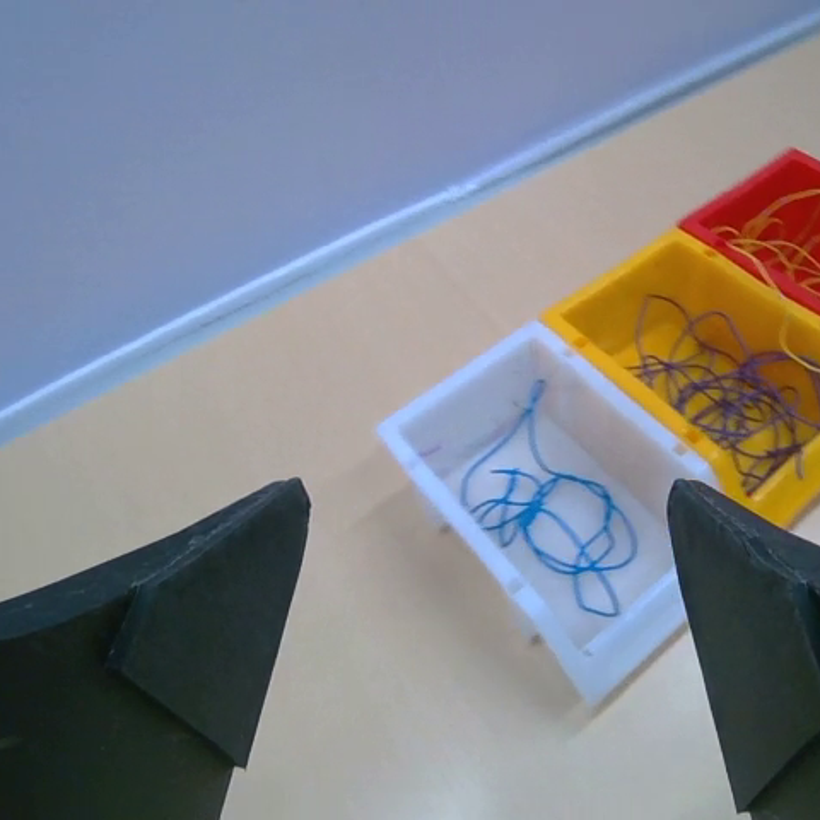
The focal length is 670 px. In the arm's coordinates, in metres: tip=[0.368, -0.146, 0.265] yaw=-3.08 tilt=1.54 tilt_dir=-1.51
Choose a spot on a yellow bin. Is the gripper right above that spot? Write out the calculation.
Yellow bin: at (600, 320)
Going straight down, the gripper lands at: (551, 737)
Offset right in the image ≈ 0.044 m
Offset up in the image ≈ 0.233 m
Image right, in the arm's axes = (cos(yaw), sin(yaw)) = (cos(-3.08), sin(-3.08)) = (-0.998, -0.062)
Image up, in the arm's axes = (-sin(yaw), cos(yaw)) = (0.062, -0.998)
Move = offset right * image right + offset up * image up = 0.044 * (-0.998, -0.062) + 0.233 * (0.062, -0.998) = (-0.029, -0.235) m
New position = tip + move = (0.368, -0.146) + (-0.029, -0.235) = (0.339, -0.381) m
Distance to move = sqrt((-0.029)^2 + (-0.235)^2) = 0.237 m
Lined up (within 0.02 m)? 0.237 >= 0.02, so no
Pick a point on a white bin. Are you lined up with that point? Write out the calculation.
White bin: at (597, 436)
Going straight down, the gripper lands at: (551, 737)
Offset right in the image ≈ 0.036 m
Offset up in the image ≈ 0.162 m
Image right, in the arm's axes = (cos(yaw), sin(yaw)) = (cos(-3.08), sin(-3.08)) = (-0.998, -0.062)
Image up, in the arm's axes = (-sin(yaw), cos(yaw)) = (0.062, -0.998)
Move = offset right * image right + offset up * image up = 0.036 * (-0.998, -0.062) + 0.162 * (0.062, -0.998) = (-0.026, -0.164) m
New position = tip + move = (0.368, -0.146) + (-0.026, -0.164) = (0.342, -0.310) m
Distance to move = sqrt((-0.026)^2 + (-0.164)^2) = 0.166 m
Lined up (within 0.02 m)? 0.166 >= 0.02, so no
